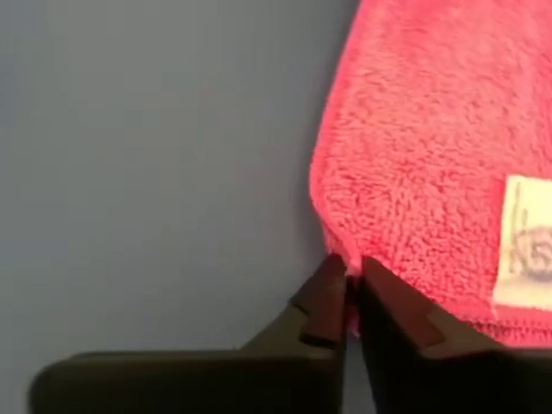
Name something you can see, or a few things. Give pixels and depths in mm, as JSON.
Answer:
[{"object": "small white tag", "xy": [534, 242], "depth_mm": 120}, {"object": "towel", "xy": [495, 136], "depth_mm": 134}]

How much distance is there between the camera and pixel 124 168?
121 millimetres

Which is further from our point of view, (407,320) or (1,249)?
(1,249)

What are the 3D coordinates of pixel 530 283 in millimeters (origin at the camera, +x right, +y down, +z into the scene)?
(83, 25, 116)

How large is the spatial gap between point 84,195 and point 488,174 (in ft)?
0.438

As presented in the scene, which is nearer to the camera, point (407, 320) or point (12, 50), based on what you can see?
point (407, 320)

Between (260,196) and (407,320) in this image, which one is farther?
(260,196)

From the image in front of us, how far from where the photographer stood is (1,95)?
0.125 meters

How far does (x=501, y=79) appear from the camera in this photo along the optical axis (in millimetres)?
140

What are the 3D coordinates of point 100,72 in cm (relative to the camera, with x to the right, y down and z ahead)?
(-5.9, -4.5, 13.2)

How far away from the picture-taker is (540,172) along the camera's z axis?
13.1 centimetres

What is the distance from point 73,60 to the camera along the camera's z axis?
0.133m

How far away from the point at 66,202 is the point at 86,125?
26 millimetres

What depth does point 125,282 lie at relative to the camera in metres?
0.109

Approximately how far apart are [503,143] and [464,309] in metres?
0.065

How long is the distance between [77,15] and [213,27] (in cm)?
4.7

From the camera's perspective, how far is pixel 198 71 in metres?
0.138

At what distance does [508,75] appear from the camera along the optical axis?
0.140 m
